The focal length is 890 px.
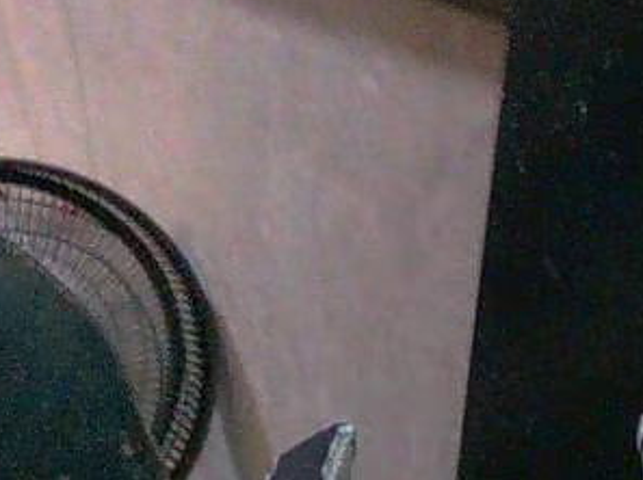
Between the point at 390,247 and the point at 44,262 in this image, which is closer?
the point at 390,247

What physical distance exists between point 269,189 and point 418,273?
0.502 feet

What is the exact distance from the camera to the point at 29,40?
0.862 m

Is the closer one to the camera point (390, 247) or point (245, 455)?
point (390, 247)

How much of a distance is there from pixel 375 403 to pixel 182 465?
0.210 metres

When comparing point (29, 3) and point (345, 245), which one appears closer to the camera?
point (345, 245)

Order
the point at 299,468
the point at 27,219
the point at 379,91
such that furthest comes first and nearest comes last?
the point at 27,219 → the point at 379,91 → the point at 299,468

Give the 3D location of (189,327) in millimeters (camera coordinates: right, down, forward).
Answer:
(-106, 72, 720)

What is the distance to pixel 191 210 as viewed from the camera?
71.3 cm

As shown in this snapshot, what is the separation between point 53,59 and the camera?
2.719 ft

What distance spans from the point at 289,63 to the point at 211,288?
0.779 feet

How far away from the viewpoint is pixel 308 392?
653mm

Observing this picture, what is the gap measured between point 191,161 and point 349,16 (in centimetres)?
24.0

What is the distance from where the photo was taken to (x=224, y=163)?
0.651 metres

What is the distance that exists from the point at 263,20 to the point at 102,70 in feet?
0.814

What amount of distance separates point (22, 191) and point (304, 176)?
0.697ft

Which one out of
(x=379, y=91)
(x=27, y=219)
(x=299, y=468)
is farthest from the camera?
(x=27, y=219)

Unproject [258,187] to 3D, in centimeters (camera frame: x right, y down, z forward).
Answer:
(-4.2, -3.5, 62.1)

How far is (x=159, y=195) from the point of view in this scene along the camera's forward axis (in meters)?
0.750

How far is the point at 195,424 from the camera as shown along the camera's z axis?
2.367 feet

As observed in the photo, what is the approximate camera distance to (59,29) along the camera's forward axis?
0.804 metres

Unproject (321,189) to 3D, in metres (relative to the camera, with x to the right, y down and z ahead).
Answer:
(0.001, -0.031, 0.556)

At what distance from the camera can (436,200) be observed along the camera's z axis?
46.5 cm
